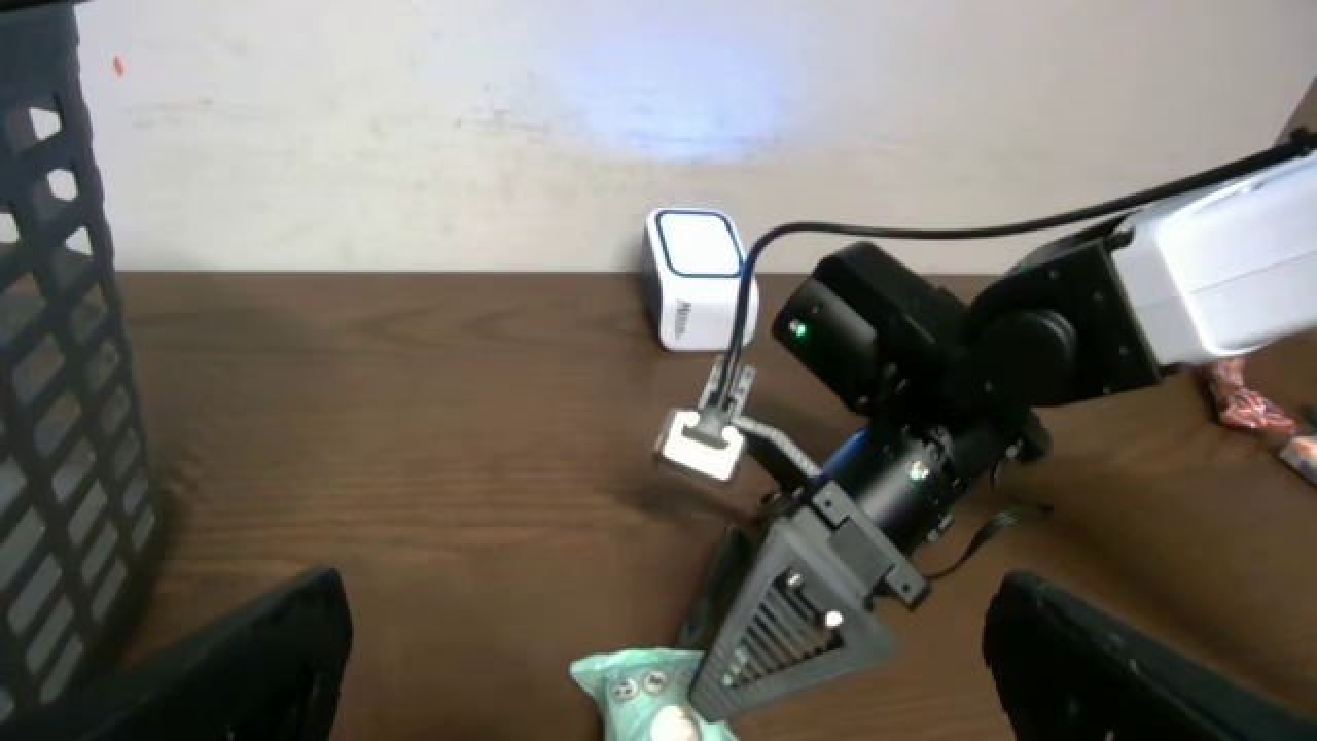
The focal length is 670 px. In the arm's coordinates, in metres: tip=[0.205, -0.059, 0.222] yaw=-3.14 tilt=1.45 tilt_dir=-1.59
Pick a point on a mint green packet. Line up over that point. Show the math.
Mint green packet: pixel (632, 680)
Going straight down, the gripper lands: below the image
Gap right in the image ≈ 0.018 m
Gap up in the image ≈ 0.116 m
Image right, in the arm's axes = (cos(yaw), sin(yaw)) = (cos(-3.14), sin(-3.14)) = (-1.000, -0.002)
Image up, in the arm's axes = (-sin(yaw), cos(yaw)) = (0.002, -1.000)
Move = gap right × image right + gap up × image up = 0.018 × (-1.000, -0.002) + 0.116 × (0.002, -1.000) = (-0.018, -0.116) m
New position = tip + move = (0.205, -0.059) + (-0.018, -0.116) = (0.187, -0.175) m
Distance to move = √((-0.018)² + (-0.116)²) = 0.117 m
Lined up already (within 0.02 m)? 0.117 ≥ 0.02, so no
